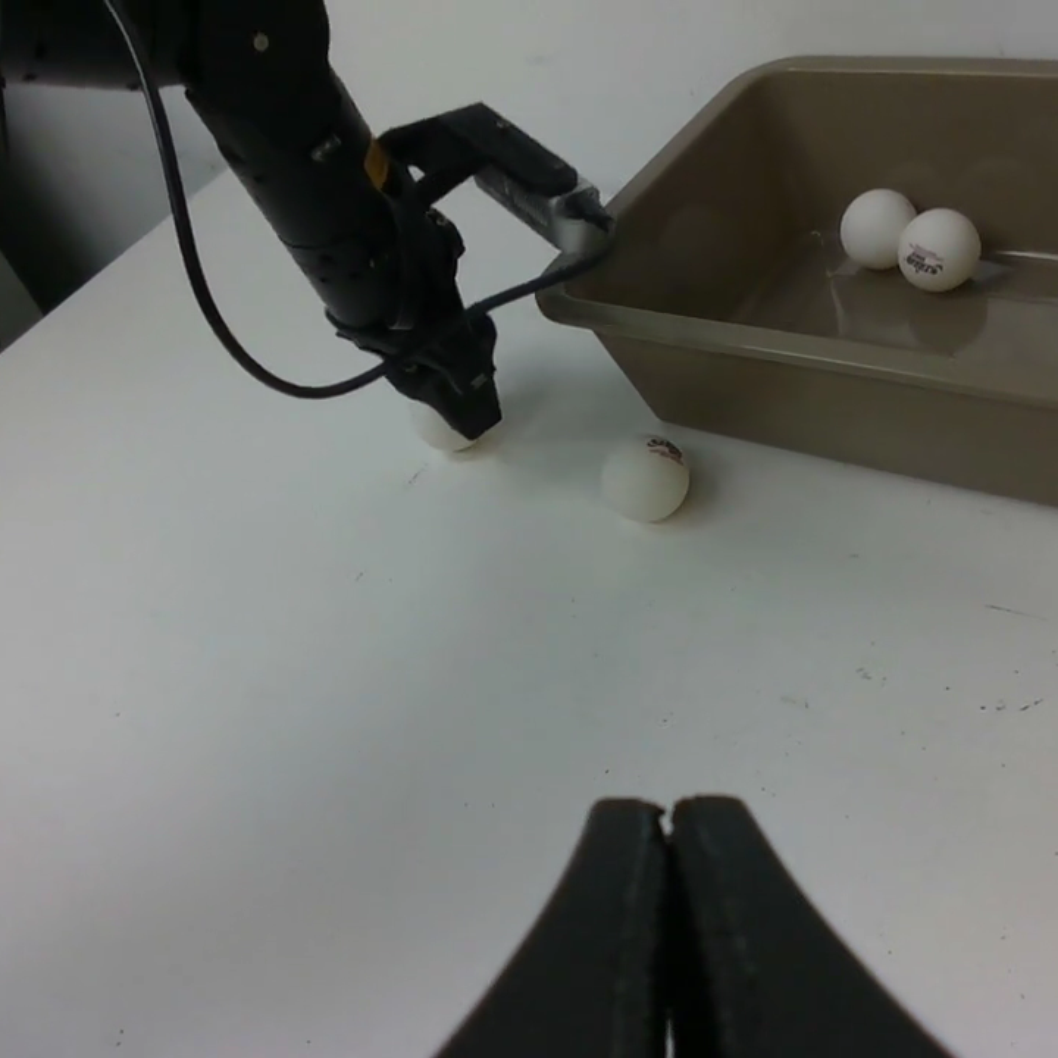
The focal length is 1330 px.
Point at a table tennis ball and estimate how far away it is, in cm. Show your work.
Location: (877, 215)
Endpoints: (859, 263), (889, 190)
Apparent size = √((889 − 859)² + (263 − 190)²) = 79 px
True size ≈ 4.0 cm
Depth = focal length × true size ÷ apparent size = 1330 × 4.0 ÷ 79 = 67.3 cm
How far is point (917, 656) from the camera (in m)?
0.525
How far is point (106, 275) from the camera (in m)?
0.973
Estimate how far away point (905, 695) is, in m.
0.512
